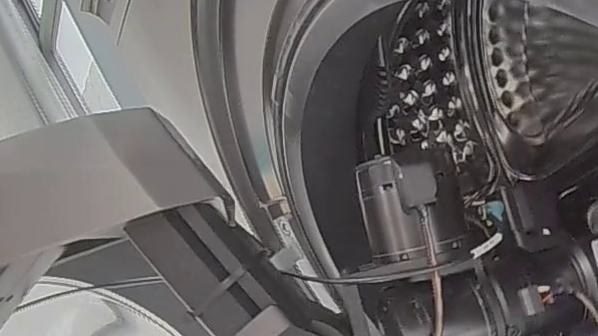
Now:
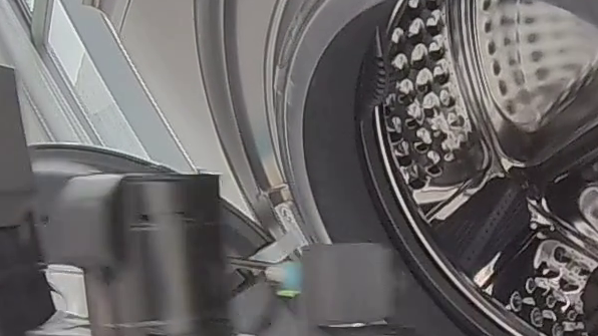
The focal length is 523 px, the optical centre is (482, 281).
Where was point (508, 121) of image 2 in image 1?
[513, 134]
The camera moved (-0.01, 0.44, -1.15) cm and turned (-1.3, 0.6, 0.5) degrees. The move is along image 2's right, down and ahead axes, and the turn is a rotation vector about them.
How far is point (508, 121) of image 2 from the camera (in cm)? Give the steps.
Match in image 1: (513, 134)
Lens distortion: small
With the camera's turn undone = (513, 134) rotated by (1.3, -0.6, -0.5) degrees = (506, 121)
Parallax in x = 506 - 508 = -2 px, too small to triangulate
Depth by eye ≈ 57.2 cm
